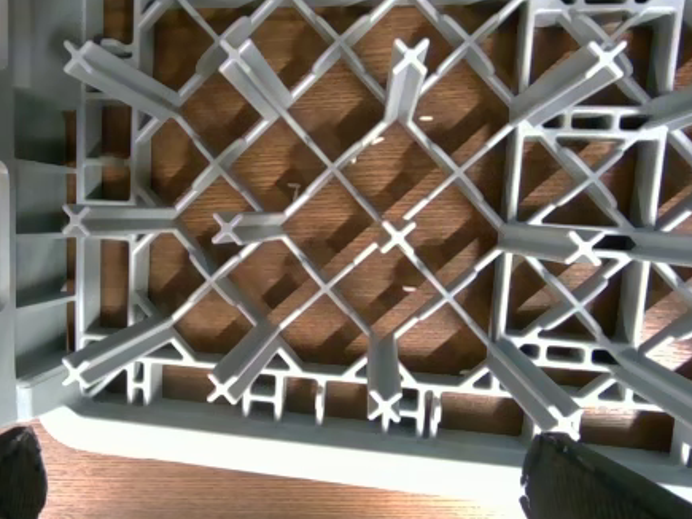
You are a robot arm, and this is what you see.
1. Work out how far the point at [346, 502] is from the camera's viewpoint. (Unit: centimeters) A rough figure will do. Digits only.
27
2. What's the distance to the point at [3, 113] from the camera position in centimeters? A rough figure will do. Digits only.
19
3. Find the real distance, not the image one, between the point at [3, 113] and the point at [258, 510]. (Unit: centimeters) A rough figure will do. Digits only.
23
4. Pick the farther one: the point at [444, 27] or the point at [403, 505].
point at [403, 505]
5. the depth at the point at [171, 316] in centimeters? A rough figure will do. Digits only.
24
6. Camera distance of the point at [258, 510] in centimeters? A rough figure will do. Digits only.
27
